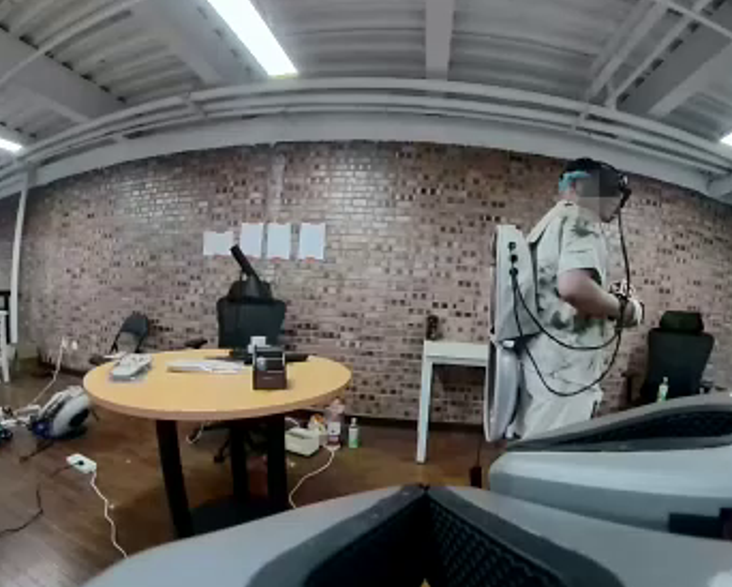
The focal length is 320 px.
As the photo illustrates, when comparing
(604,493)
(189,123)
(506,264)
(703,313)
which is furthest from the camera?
(189,123)

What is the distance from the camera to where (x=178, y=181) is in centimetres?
300.2

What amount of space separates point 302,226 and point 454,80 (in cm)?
174.2

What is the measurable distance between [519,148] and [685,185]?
5.809 ft

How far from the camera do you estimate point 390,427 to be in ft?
8.376

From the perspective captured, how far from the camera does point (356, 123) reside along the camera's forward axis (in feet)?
8.905

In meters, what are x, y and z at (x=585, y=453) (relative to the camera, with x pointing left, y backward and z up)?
(-0.063, -0.074, -0.046)

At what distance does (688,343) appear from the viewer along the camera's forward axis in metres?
1.667

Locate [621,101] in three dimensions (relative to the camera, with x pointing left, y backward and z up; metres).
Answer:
(-2.120, -2.092, 1.759)

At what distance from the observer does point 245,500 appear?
1.466 m

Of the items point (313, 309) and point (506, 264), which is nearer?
point (506, 264)

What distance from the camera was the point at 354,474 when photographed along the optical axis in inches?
71.63

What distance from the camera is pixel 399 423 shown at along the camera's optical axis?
255.0 centimetres

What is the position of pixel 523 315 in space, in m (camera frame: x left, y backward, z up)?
(-0.525, -0.996, -0.069)

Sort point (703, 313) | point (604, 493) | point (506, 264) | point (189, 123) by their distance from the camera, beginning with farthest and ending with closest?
point (189, 123)
point (703, 313)
point (506, 264)
point (604, 493)

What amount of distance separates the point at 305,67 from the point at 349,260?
1751 millimetres

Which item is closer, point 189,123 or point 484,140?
point 484,140

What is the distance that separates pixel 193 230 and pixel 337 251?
1.428m

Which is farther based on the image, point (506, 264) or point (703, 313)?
point (703, 313)

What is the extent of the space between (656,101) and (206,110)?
3599mm

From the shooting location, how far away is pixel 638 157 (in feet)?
7.395

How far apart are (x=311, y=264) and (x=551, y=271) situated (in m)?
2.090

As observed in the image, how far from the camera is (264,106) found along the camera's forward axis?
2556mm
